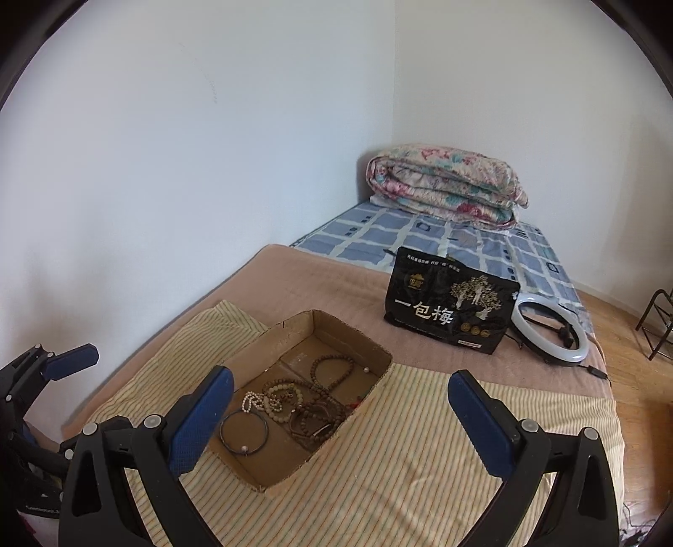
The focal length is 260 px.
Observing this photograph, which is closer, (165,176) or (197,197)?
(165,176)

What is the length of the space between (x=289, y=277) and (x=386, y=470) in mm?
472

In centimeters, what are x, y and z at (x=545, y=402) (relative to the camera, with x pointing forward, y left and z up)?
(31.6, -36.6, -19.5)

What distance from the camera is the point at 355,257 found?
0.74 meters

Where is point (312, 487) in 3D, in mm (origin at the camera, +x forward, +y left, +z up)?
(248, 32, -238)

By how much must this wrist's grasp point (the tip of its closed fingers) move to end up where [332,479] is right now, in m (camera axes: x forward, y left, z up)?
(0.128, 0.009, -0.194)

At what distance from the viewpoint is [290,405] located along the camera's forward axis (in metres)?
0.34

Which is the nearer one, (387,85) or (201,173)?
(201,173)

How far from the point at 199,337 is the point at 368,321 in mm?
330

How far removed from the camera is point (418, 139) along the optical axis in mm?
1314

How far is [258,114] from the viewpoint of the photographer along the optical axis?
0.51 m

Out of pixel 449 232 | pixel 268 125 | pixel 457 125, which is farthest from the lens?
pixel 457 125

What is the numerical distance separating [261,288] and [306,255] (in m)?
0.17

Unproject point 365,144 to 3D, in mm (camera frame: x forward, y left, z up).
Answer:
(1094, -129, 707)

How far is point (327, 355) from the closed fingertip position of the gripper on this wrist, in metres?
0.29

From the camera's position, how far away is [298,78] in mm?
559

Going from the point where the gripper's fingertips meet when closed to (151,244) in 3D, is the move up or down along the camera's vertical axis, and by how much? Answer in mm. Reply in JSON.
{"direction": "up", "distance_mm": 128}

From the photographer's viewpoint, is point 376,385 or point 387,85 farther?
point 387,85

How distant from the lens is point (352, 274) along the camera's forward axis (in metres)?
0.64

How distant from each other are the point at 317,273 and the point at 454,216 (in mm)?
762

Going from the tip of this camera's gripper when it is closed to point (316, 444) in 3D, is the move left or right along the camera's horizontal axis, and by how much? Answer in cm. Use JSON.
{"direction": "left", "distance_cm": 3.0}

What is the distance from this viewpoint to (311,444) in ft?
0.96

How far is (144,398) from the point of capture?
1.044ft

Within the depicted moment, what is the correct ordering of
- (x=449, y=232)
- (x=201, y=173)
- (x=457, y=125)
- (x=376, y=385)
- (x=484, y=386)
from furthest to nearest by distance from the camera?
(x=457, y=125) > (x=449, y=232) > (x=201, y=173) > (x=484, y=386) > (x=376, y=385)

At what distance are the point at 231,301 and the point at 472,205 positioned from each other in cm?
102.4

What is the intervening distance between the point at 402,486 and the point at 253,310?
0.42 metres

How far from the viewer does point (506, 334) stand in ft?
1.49
